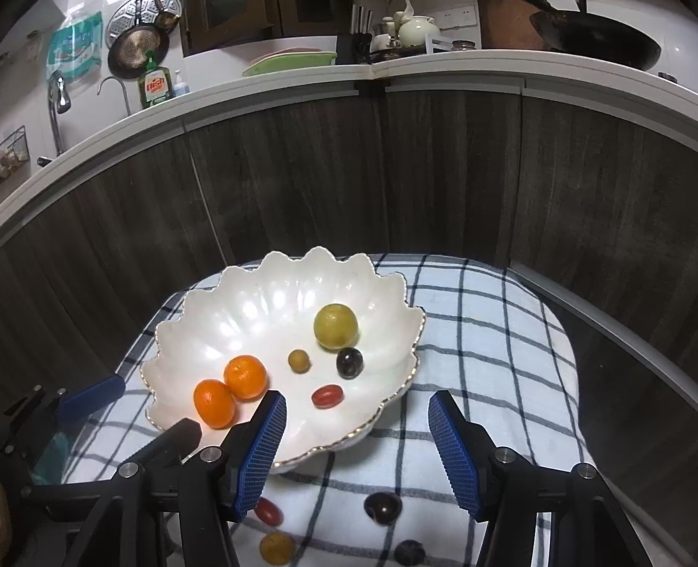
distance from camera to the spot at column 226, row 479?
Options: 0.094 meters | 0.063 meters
0.063 meters
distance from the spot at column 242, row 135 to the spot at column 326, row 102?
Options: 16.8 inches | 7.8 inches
7.8 inches
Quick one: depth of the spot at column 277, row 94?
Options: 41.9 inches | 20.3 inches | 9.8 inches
20.3 inches
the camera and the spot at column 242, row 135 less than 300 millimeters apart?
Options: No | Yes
No
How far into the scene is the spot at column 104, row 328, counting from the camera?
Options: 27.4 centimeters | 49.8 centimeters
49.8 centimeters
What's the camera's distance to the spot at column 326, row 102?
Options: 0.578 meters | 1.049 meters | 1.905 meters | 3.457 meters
0.578 meters
